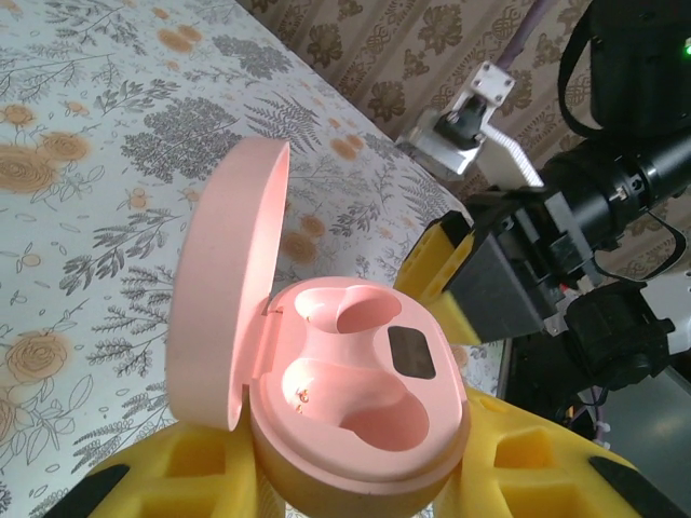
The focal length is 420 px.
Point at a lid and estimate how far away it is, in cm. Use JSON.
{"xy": [224, 277], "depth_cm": 5.7}
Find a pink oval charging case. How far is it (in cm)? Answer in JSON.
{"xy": [347, 371], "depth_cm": 7.7}
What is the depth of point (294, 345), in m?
0.079
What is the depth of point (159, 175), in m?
0.359
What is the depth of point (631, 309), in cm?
39.2
